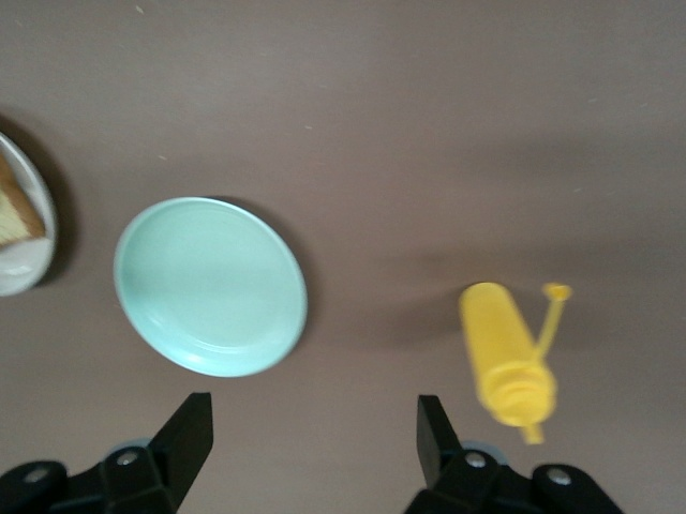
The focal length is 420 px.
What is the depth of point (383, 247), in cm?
40.3
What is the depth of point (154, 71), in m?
0.373
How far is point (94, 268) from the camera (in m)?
0.456
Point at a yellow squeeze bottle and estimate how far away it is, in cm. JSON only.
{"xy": [512, 377], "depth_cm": 27.2}
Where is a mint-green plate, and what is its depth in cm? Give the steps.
Pixel: (210, 284)
Edges: (123, 234), (298, 339)
Span in pixels = √((298 - 123)² + (339 - 234)²) = 204 px
Physical span ≈ 20.1 cm
Distance = focal length · physical span / span in pixels = 420 · 20.1 / 204 = 41.4 cm
